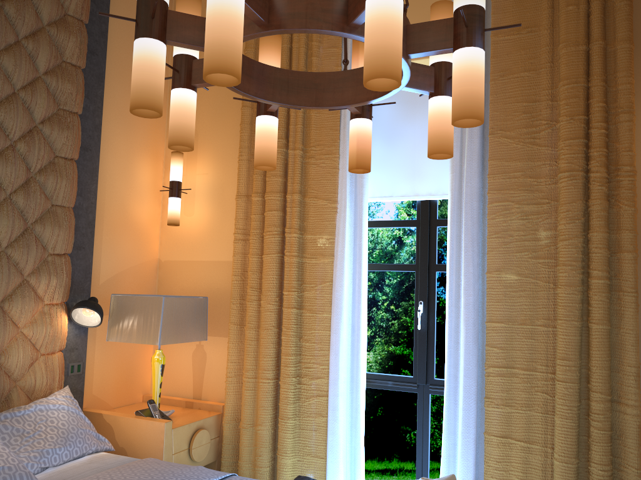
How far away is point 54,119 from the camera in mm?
3278

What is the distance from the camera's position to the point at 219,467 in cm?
378

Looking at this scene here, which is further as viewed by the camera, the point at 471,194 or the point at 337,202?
the point at 337,202

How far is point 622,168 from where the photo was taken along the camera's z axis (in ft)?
9.46

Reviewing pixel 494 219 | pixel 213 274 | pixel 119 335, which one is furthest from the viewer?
pixel 213 274

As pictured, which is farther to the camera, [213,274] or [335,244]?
[213,274]

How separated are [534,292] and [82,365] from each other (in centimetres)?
276

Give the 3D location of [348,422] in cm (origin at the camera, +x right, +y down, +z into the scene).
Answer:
(17, 107, 347)

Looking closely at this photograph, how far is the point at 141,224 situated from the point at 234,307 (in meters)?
1.00

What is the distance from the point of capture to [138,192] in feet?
13.3

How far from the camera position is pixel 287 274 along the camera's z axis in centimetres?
358

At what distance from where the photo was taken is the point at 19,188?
308 centimetres

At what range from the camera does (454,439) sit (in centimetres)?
321

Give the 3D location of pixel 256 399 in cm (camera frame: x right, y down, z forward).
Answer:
(-41, 96, 360)

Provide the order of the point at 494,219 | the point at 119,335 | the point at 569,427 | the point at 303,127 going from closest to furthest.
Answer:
the point at 569,427
the point at 494,219
the point at 119,335
the point at 303,127

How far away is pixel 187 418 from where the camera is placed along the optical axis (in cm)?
361

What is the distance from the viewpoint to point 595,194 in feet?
9.51

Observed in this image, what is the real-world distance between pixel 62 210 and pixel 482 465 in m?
2.87

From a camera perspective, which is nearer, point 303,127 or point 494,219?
point 494,219

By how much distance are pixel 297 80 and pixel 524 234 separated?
1707mm

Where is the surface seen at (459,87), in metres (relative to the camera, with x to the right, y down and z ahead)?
(0.37, -0.44, 1.50)

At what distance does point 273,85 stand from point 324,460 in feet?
7.88

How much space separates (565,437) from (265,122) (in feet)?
7.17
